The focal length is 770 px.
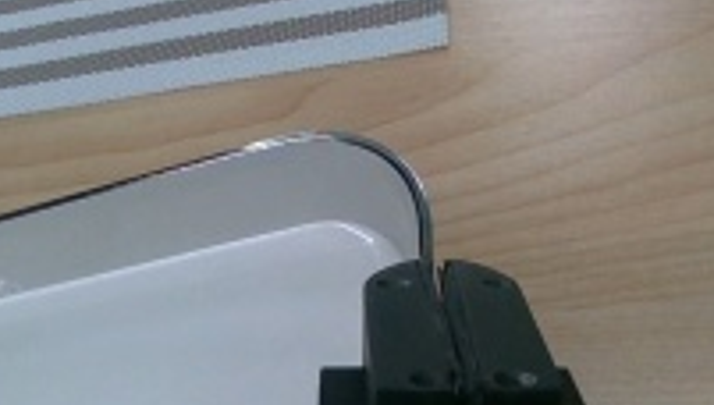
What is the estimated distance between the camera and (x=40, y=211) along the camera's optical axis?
0.189 m

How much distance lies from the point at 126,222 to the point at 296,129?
0.057m

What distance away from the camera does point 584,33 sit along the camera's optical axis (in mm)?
220

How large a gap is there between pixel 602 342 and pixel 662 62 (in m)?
0.087

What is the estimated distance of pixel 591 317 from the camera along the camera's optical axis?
16.2cm

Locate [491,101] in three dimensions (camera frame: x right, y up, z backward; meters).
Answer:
(0.037, 0.027, -0.211)

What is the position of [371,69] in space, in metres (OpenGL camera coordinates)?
(0.004, 0.038, -0.230)

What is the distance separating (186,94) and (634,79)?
130mm

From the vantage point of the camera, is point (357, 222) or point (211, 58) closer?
point (357, 222)

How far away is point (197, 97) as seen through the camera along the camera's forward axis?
24.0cm

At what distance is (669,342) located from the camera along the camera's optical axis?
0.504 feet

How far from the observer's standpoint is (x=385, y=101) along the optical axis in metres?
0.220

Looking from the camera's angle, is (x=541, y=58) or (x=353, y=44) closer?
(x=541, y=58)

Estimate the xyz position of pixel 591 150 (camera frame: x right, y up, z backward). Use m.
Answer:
(0.058, 0.012, -0.192)

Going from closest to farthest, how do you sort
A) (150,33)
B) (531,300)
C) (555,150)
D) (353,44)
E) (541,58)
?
(531,300)
(555,150)
(541,58)
(353,44)
(150,33)

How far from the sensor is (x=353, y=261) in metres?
0.172

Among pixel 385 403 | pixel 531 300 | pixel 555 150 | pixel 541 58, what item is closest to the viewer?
pixel 385 403

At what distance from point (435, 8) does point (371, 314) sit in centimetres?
16.7

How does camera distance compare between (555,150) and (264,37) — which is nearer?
(555,150)

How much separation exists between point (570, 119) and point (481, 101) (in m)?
0.025

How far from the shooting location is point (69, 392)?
0.563ft

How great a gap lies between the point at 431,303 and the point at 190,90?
0.541ft

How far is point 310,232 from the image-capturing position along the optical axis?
17.9 cm
